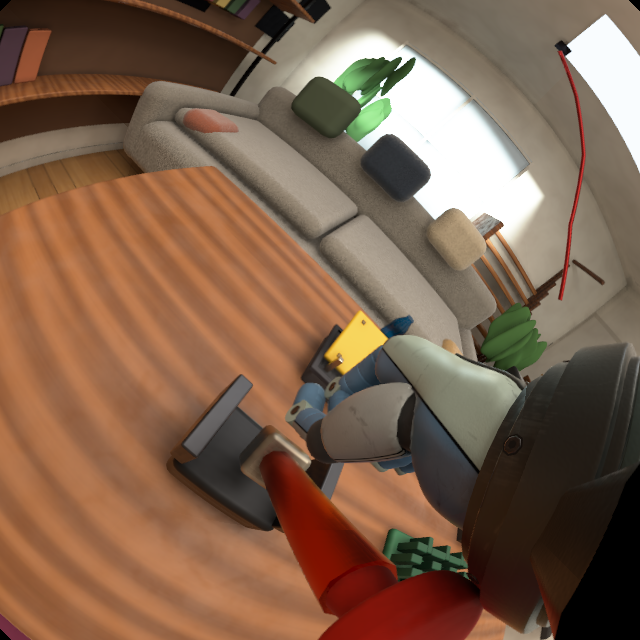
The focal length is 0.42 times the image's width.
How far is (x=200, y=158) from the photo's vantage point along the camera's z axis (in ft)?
3.578

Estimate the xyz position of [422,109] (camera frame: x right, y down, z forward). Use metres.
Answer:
(0.973, -1.998, 1.861)

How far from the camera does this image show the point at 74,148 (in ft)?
3.311

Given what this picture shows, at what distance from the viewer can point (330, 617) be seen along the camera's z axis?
157 millimetres

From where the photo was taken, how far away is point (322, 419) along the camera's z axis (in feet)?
0.322

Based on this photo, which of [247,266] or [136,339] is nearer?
[136,339]

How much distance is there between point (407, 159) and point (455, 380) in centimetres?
184.8

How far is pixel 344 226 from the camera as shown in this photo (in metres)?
1.449

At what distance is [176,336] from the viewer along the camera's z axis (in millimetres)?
255

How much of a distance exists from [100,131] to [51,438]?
7.217ft

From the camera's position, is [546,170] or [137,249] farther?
[546,170]

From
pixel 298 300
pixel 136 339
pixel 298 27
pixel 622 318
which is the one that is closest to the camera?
pixel 136 339

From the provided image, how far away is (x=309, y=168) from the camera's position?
66.08 inches

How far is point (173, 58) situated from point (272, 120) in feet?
3.199

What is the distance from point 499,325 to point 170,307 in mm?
2465

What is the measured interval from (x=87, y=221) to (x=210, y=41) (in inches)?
84.87

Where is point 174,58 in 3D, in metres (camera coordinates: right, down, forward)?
(-1.014, -1.822, 1.018)

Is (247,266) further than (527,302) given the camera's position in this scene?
No

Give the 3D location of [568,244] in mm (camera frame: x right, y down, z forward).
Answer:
(1668, -507, 1197)

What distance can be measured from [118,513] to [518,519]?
0.805 feet

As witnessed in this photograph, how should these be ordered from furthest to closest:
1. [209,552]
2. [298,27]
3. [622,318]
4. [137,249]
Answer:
[622,318] > [298,27] > [137,249] > [209,552]

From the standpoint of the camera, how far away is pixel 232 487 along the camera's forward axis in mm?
168

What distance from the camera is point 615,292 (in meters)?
1.839
